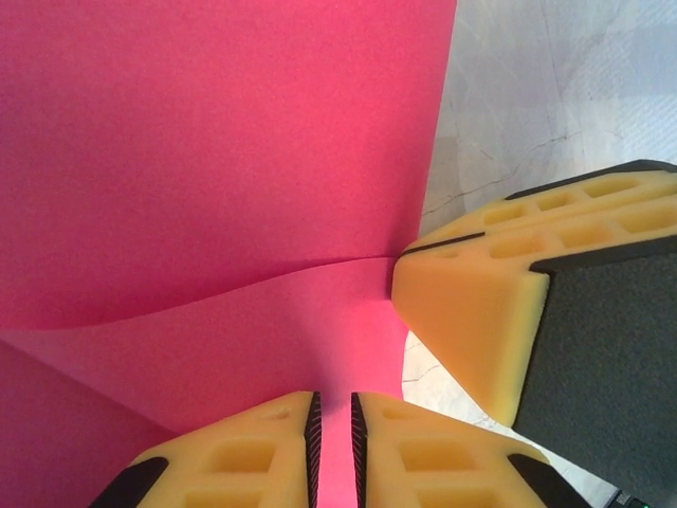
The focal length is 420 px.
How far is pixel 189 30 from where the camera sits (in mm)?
65

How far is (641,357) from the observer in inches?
2.71

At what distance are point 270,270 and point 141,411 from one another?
3.4 centimetres

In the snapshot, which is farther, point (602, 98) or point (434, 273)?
point (602, 98)

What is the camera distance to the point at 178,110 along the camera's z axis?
0.217ft

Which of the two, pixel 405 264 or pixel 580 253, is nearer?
pixel 580 253

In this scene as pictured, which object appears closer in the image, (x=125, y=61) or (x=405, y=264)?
(x=125, y=61)

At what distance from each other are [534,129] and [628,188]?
0.165 ft

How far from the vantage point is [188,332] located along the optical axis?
74mm

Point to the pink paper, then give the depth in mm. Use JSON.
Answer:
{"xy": [212, 159], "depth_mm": 71}

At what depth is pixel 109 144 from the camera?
0.200 ft

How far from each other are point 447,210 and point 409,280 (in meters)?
0.031

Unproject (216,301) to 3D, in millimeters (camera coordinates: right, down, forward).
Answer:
(-22, 8, 77)

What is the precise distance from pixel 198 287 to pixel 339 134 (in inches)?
1.65

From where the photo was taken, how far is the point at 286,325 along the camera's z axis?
0.289ft

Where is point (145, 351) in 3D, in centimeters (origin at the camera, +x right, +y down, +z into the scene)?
(-3.2, 1.6, 7.0)

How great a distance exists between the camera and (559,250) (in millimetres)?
76

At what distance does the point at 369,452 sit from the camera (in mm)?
64
